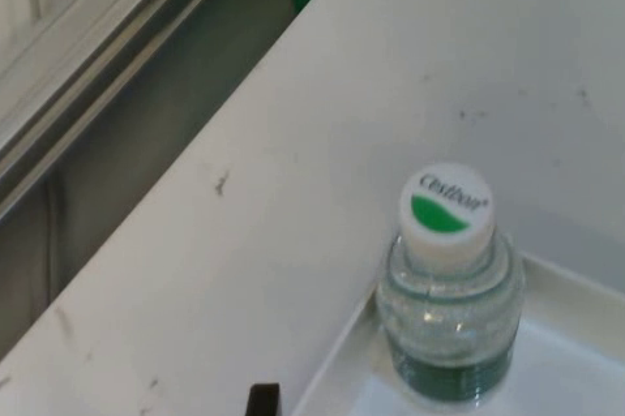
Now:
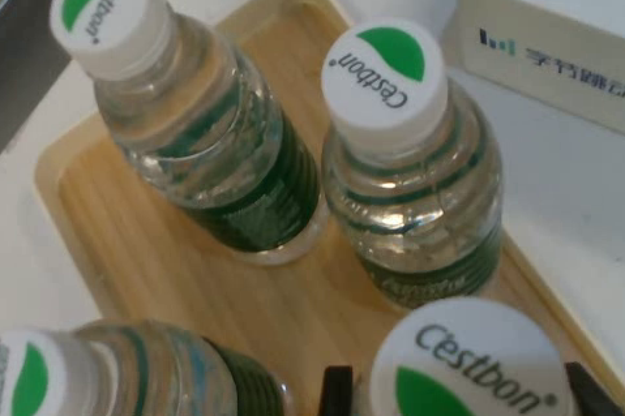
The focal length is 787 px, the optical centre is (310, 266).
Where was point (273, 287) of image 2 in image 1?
out of view
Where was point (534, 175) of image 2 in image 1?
out of view
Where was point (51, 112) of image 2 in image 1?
out of view
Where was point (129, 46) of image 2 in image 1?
out of view
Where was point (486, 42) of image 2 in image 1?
out of view
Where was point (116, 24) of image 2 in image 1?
out of view
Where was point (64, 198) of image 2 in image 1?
out of view
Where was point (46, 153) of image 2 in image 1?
out of view
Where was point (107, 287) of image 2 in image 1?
out of view
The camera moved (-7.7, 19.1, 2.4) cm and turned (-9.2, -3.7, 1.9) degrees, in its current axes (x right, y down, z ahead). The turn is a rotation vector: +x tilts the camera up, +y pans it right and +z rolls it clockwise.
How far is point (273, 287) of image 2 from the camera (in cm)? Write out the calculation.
Match in image 1: out of view, so can't triangulate
Estimated depth ≈ 39.0 cm
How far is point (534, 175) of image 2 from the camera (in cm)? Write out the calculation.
Match in image 1: out of view, so can't triangulate
Estimated depth ≈ 37.3 cm
